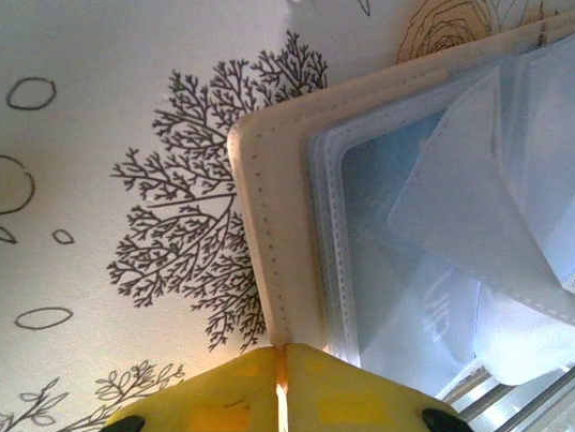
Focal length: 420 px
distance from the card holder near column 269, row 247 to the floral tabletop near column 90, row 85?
approx. 4.0 cm

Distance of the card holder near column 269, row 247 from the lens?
approx. 7.9 cm

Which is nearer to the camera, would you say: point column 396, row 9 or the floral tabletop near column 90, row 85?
the floral tabletop near column 90, row 85

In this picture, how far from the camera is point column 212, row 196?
approx. 7.7 cm

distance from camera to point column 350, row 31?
approx. 8.4 cm

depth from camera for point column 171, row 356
approx. 8.2 cm

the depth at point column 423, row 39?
approx. 9.7 cm

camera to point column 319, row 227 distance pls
approx. 8.2 cm

